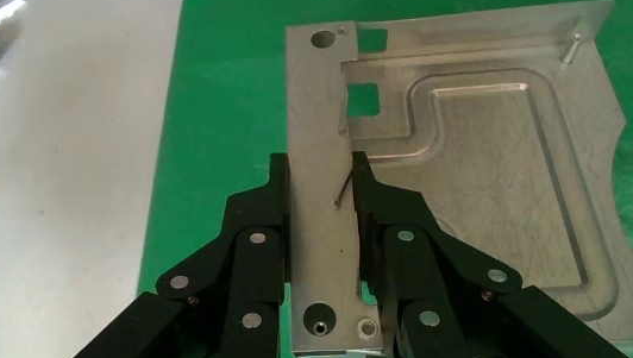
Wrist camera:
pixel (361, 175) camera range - 6.0 inches.
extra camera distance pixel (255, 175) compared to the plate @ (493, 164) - 3.0 inches.
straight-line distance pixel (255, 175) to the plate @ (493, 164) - 4.7 inches.
